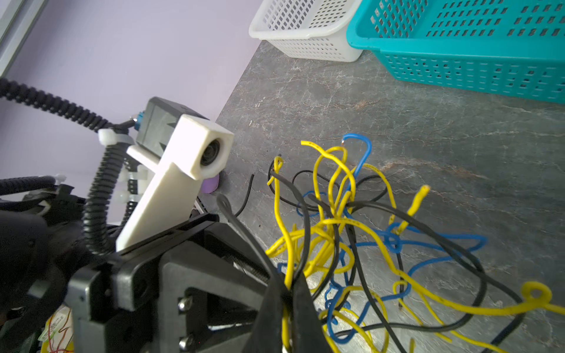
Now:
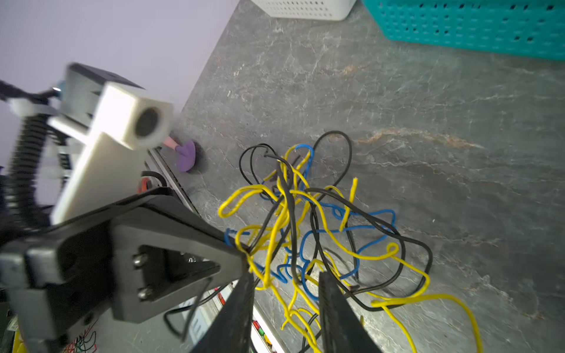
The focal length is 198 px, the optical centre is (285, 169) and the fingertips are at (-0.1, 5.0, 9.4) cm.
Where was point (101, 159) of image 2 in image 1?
[166, 187]
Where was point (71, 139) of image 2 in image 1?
[140, 166]
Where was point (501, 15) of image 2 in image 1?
[493, 67]
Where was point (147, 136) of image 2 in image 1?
[208, 165]
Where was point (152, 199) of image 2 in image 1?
[209, 227]
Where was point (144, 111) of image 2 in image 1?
[210, 142]
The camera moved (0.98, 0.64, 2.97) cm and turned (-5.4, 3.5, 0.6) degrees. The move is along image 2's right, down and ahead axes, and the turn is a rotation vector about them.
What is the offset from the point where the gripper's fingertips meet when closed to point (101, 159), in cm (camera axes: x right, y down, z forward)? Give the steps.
Match in image 1: (166, 187)
Lens distortion: small
Without the rotation = (166, 187) rotated by (5.4, -3.5, -0.6) degrees = (150, 170)
Shift in x = 150 - 101 = 49 px
Pixels from centre = 150 - 285 = -135 px
Depth = (focal length * move right - pixels from centre * move ahead) / shift = (198 * 0.98 - (-135) * 2.97) / 49 = (194.04 - (-400.95)) / 49 = 594.99 / 49 = 12.1 cm
Right of the camera = (x - centre x) * depth / focal length = (101 - 285) * 12.1 / 198 = -11.2 cm
Down from the camera = (y - centre y) * depth / focal length = (159 - 169) * 12.1 / 198 = -0.6 cm
Offset = (right, down, depth) - fingertips = (-11.2, -0.6, 12.1) - (-0.1, 5.0, 9.4) = (-11.1, -5.6, 2.7) cm
Is that point where the fingertips would close? no
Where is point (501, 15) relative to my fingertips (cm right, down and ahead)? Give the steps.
Match in image 1: (493, 67)
Lens distortion: small
Without the rotation = (493, 67) rotated by (5.4, -3.5, -0.6) degrees = (478, 47)
Shift in y = 47 - 15 = 32 px
Pixels from centre = 47 - 169 = -122 px
Depth = (focal length * move down - pixels from centre * move ahead) / shift = (198 * 0.64 - (-122) * 2.97) / 32 = (126.72 - (-362.34)) / 32 = 489.06 / 32 = 15.3 cm
Right of the camera ≈ 16.7 cm
Down from the camera ≈ -11.2 cm
Offset = (right, down, depth) - fingertips = (16.7, -11.2, 15.3) - (-0.1, 5.0, 9.4) = (16.8, -16.2, 5.9) cm
Is that point where the fingertips would close? no
